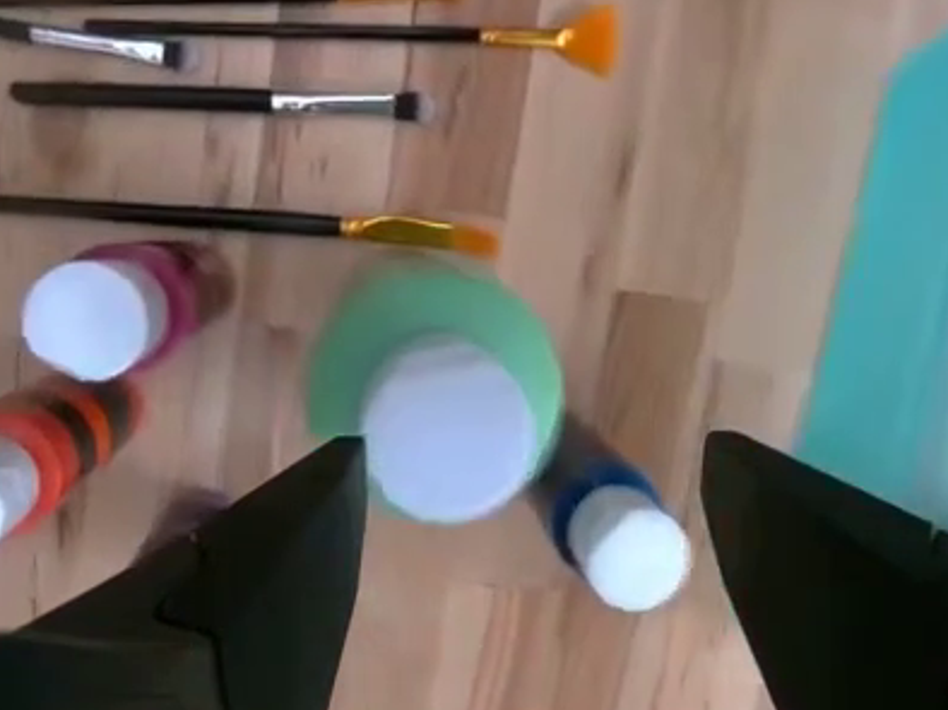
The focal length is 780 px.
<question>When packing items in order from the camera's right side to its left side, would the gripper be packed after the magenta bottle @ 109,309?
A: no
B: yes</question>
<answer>A</answer>
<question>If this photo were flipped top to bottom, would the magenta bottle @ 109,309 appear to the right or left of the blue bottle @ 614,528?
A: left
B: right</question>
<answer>A</answer>
